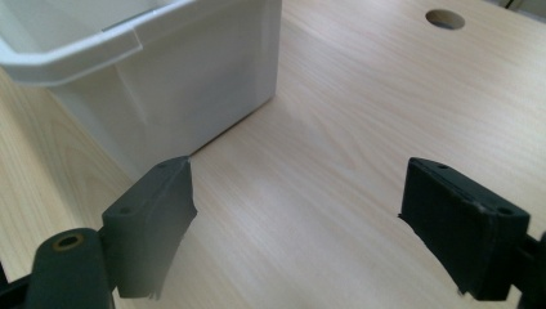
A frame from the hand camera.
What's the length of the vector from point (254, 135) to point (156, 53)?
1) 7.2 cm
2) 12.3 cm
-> 2
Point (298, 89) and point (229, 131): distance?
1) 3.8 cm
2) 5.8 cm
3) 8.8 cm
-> 3
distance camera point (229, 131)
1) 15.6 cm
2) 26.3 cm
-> 2
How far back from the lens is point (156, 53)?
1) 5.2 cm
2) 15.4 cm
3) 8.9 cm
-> 2
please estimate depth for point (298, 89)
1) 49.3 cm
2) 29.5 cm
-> 2
